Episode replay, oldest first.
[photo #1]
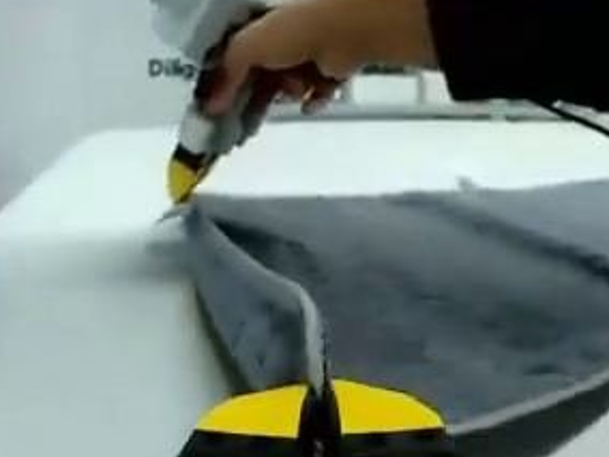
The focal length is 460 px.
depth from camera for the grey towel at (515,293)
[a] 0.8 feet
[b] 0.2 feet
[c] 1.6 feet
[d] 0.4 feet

[a]

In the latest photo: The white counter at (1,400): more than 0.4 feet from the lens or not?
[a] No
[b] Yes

[b]

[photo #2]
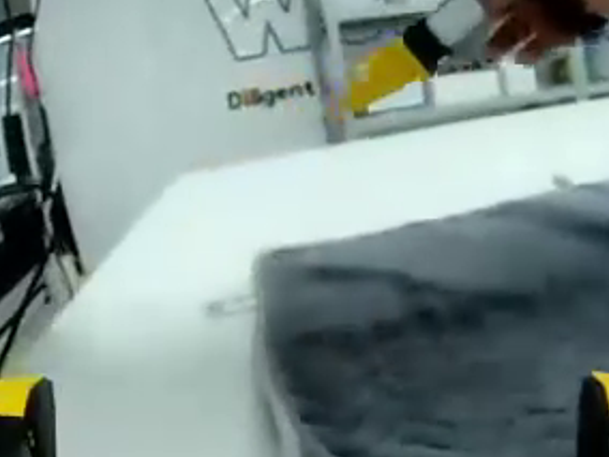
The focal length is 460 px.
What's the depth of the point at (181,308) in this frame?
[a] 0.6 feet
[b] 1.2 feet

[b]

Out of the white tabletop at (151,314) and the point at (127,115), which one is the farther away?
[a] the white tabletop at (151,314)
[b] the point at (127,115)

[b]

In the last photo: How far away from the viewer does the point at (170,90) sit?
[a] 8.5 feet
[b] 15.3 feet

[a]

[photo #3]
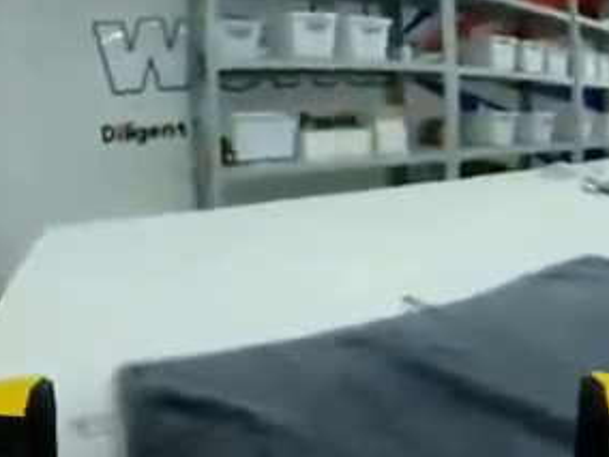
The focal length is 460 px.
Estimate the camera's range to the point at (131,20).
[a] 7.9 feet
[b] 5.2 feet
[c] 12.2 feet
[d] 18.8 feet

[a]

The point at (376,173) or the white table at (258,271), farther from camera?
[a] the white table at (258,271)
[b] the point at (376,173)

[b]

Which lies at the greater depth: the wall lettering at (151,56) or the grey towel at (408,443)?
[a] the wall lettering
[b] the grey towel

[a]

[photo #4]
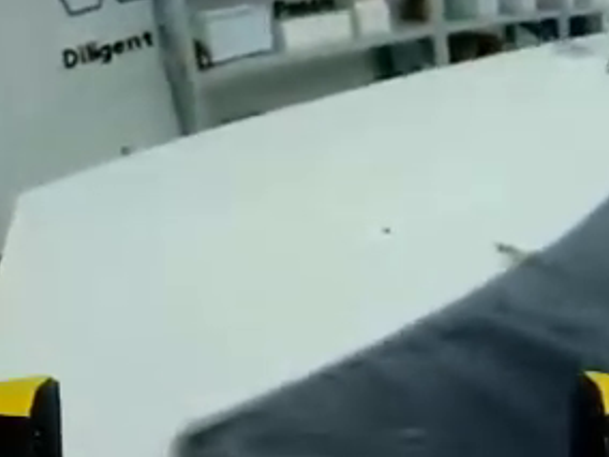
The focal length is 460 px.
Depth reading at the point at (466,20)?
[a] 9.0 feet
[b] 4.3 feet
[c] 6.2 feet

[a]

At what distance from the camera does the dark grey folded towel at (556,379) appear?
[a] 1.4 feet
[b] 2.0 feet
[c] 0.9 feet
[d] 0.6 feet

[c]

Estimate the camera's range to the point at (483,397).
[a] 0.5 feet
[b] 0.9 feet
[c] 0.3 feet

[b]

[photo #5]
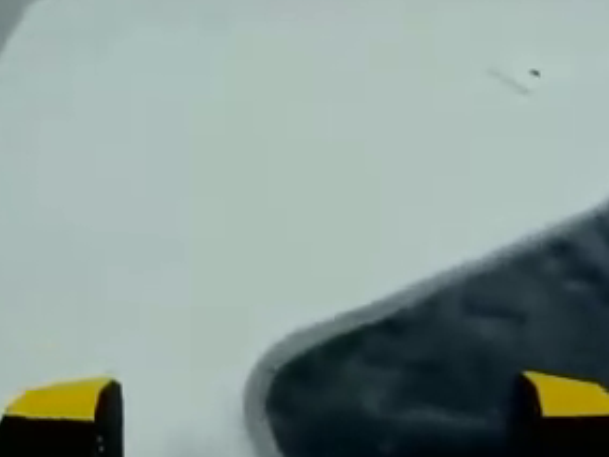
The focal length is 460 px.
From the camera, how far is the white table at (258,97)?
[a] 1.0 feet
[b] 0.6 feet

[a]

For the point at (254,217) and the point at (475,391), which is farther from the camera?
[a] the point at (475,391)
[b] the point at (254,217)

[b]

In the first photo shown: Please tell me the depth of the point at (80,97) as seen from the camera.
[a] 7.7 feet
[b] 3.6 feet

[a]

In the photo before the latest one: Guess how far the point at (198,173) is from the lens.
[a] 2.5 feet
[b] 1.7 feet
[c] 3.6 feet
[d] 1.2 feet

[a]

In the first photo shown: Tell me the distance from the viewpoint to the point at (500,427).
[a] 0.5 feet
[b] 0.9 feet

[a]

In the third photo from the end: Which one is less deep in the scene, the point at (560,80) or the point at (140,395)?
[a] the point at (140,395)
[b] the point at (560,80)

[a]

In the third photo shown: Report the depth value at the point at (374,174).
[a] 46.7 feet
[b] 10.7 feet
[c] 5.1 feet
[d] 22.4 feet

[b]

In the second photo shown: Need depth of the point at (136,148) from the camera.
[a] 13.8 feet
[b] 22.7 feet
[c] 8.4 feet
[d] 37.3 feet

[c]

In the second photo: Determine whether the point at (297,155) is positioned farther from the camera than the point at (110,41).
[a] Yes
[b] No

[b]

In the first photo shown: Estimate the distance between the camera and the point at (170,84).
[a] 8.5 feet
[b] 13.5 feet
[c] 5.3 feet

[a]

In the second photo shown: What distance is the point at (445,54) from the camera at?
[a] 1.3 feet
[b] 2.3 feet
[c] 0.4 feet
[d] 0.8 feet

[d]

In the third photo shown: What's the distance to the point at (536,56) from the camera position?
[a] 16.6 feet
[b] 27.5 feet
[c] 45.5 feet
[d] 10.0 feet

[d]

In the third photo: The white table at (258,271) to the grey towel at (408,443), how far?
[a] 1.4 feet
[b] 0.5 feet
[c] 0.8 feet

[a]

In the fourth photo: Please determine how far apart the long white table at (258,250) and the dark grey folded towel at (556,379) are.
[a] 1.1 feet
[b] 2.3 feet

[a]

